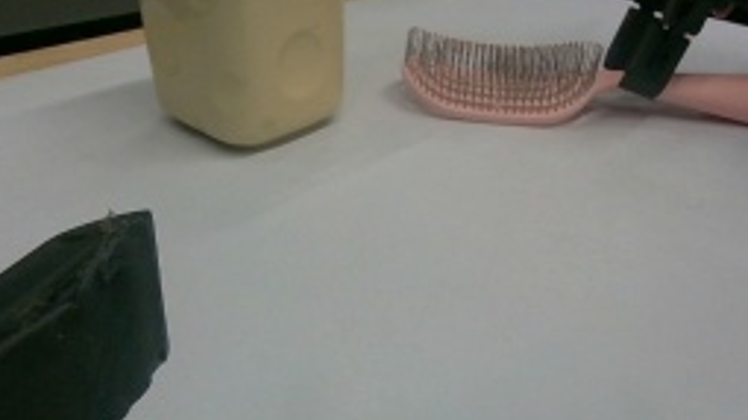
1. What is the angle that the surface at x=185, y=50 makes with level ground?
About 89°.
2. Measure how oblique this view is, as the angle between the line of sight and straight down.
About 57°.
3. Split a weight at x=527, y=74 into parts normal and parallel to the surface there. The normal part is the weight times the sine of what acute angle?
About 65°.
